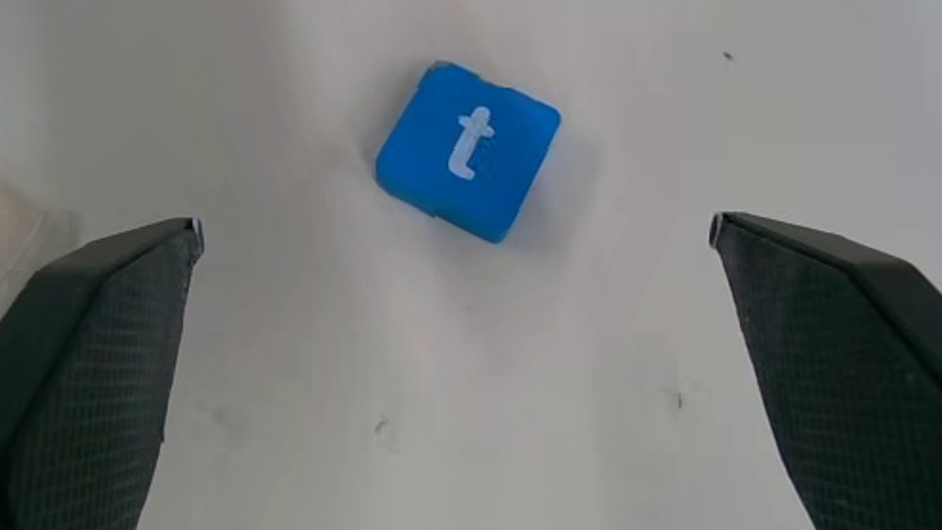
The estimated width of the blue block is 3.5 cm.
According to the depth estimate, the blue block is 17.8 cm from the camera.
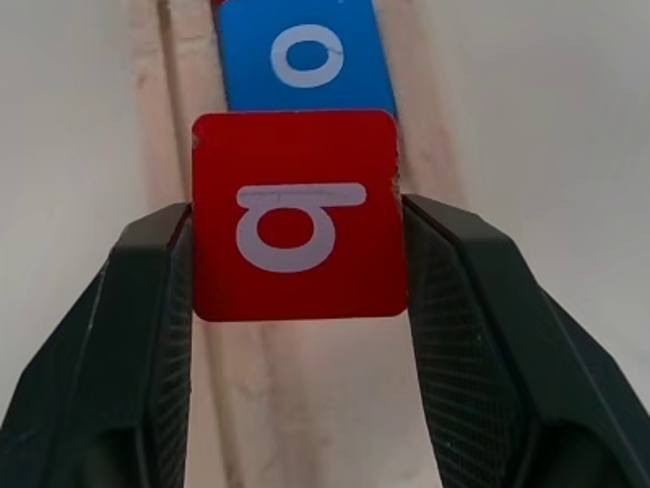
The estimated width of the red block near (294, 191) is 3.1 cm.
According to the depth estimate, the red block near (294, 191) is 9.7 cm from the camera.
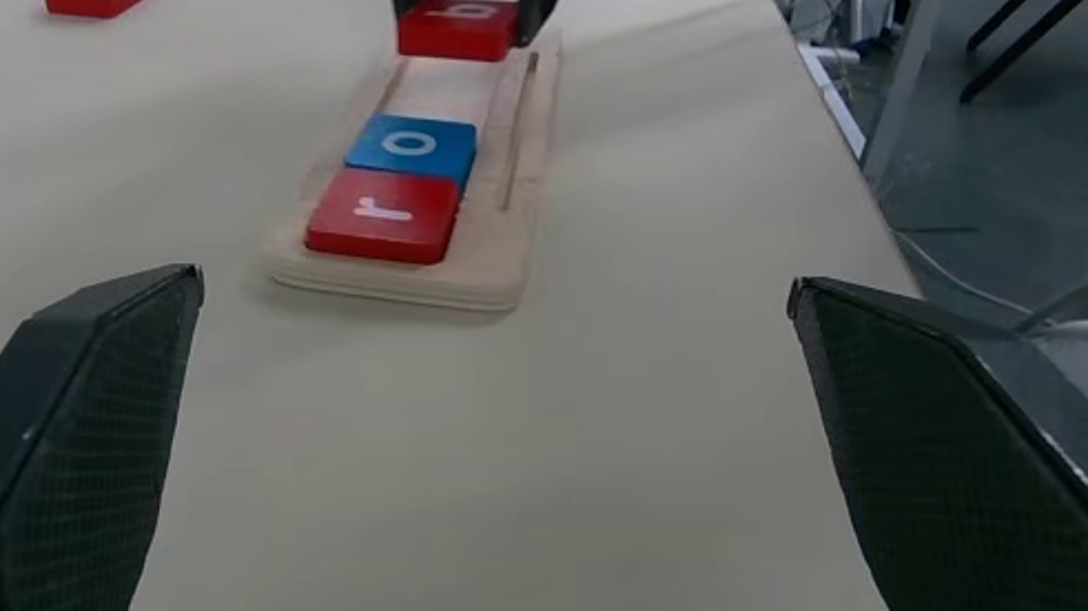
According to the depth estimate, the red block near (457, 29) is 24.8 cm from the camera.
